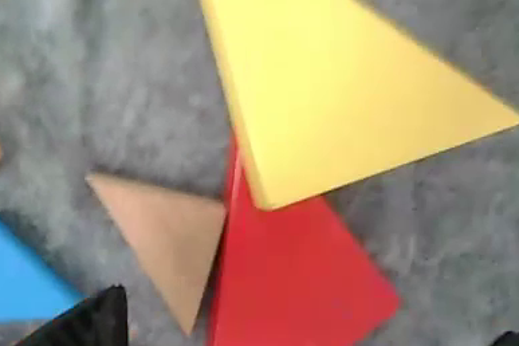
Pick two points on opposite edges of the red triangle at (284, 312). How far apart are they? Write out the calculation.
Actual size ≈ 4.6 cm
Endpoints: (211, 301), (378, 326)
Size in pixels = √((378 - 211)² + (326 - 301)²) = 169 px
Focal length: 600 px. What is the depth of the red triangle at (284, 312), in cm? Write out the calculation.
Depth = focal length · actual size / size in pixels = 600 · 4.6 / 169 = 16.3 cm
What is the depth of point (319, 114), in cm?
14.1
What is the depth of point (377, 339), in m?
0.17
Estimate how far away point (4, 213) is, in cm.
14.8
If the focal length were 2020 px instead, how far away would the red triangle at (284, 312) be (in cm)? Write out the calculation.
Depth = focal length · actual size / size in pixels = 2020 · 4.6 / 169 = 55.0 cm
